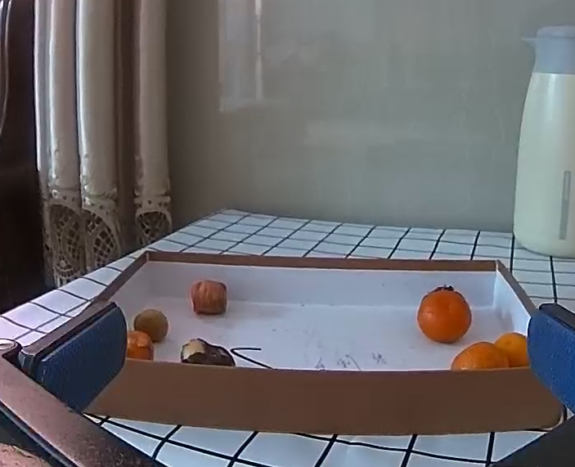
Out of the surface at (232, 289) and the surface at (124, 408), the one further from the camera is the surface at (232, 289).
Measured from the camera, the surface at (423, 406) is 36.0cm away.
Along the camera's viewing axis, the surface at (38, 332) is 50.7cm out.
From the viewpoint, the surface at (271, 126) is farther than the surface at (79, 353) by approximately 79.5cm.
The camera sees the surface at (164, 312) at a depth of 55.0cm.
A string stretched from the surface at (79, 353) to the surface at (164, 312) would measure 44.0cm.
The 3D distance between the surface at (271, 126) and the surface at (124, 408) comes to 60.4cm.
